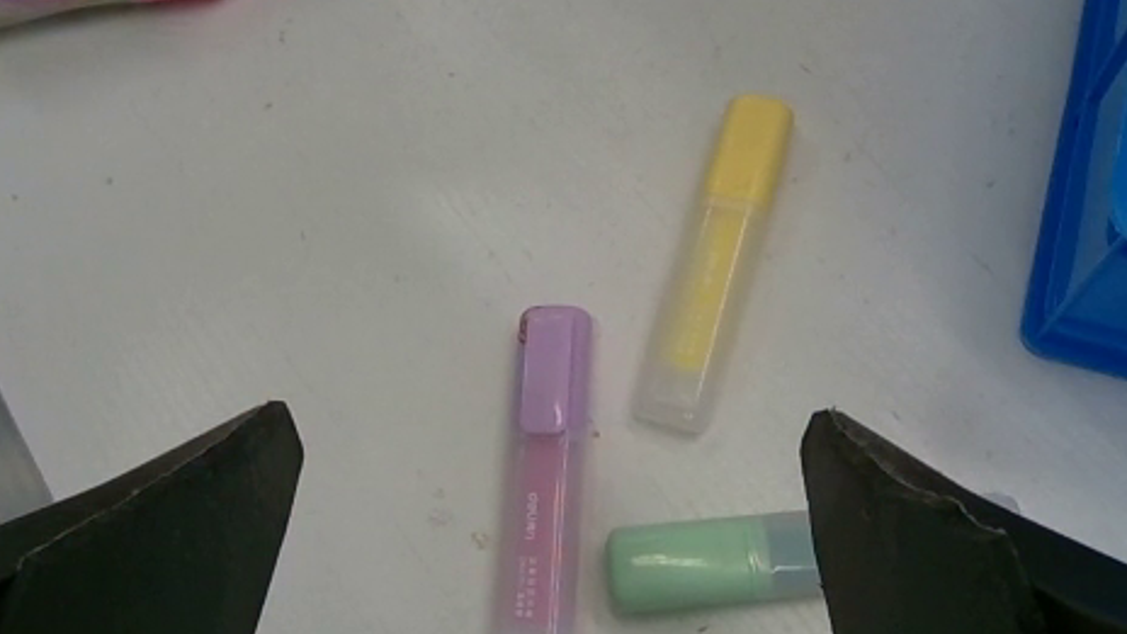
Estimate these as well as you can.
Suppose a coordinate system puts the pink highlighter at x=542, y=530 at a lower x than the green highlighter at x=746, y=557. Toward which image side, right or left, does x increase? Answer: right
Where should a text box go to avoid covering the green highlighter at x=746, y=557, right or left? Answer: left
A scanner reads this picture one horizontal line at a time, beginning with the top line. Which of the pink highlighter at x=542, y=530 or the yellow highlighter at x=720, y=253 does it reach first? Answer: the yellow highlighter
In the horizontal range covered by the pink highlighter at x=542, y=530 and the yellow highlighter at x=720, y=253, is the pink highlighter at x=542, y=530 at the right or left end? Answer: left
